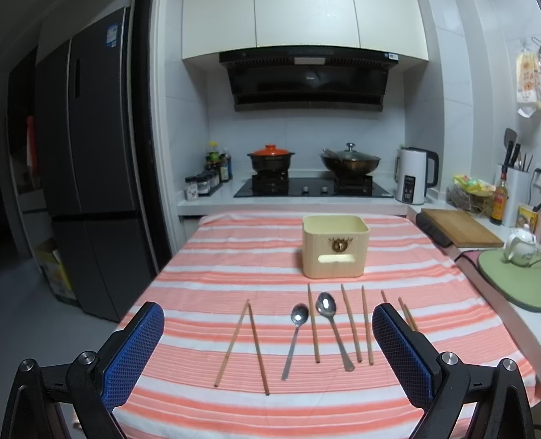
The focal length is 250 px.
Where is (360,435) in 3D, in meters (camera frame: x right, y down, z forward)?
(0.122, 0.284, 0.221)

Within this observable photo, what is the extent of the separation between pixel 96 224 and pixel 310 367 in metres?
1.265

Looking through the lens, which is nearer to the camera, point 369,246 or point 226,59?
point 369,246

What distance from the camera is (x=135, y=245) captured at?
110.2cm

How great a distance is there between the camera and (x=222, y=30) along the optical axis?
955 mm

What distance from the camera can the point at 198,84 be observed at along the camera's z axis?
50.08 inches

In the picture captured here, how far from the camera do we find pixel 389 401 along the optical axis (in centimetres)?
26.6

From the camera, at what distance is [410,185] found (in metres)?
0.940

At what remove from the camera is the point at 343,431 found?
23.3 cm

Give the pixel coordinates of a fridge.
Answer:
(82, 177)

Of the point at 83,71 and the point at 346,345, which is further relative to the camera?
the point at 83,71

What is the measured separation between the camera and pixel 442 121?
0.914 meters

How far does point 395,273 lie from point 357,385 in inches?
14.46

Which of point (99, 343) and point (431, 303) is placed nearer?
point (431, 303)

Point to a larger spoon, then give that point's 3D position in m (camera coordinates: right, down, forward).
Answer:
(326, 303), at (0.118, 0.174, 0.488)

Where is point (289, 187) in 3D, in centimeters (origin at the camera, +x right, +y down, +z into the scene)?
(9.8, -16.7, 128.3)

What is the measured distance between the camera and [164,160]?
0.960m

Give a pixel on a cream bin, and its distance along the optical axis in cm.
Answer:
[335, 245], 57.1 cm

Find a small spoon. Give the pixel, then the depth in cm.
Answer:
(293,344), 40.9 cm

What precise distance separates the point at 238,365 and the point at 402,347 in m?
0.366

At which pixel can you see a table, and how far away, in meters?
(228, 422), 0.256 meters

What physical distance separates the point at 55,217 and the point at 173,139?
3.233 ft
